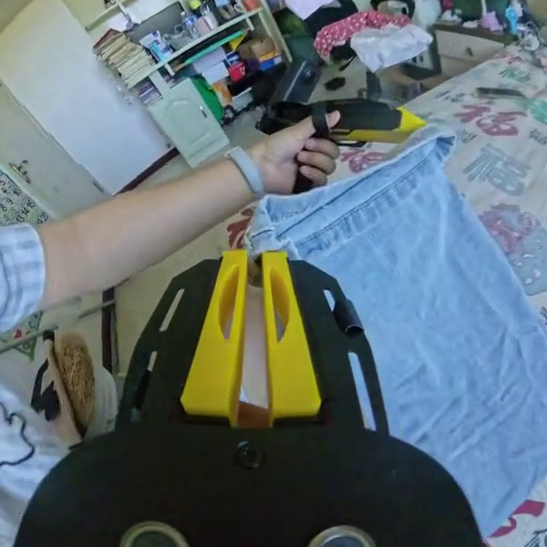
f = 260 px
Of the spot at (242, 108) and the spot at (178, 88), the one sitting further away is the spot at (242, 108).
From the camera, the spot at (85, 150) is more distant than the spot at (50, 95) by 0.69 meters.
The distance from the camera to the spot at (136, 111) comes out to 2.40 meters.
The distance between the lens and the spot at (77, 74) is 1.75 meters.
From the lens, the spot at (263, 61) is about 2.00 meters away.
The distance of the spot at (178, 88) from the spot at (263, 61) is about 0.89 meters.
